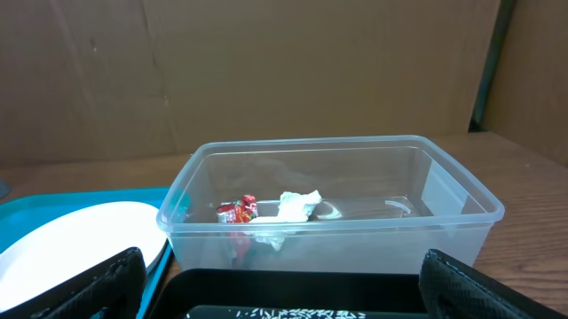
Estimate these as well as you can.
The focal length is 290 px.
point [243, 177] z distance from camera ... 418 millimetres
point [493, 58] / point [243, 177] distance ... 548 millimetres
depth at point [156, 94] ... 552 millimetres
point [396, 39]–point [229, 97] distance ... 334 millimetres
range to point [229, 97] ... 564 millimetres
point [252, 40] camera range ... 519 millimetres
point [78, 136] depth from viewpoint ... 580 millimetres
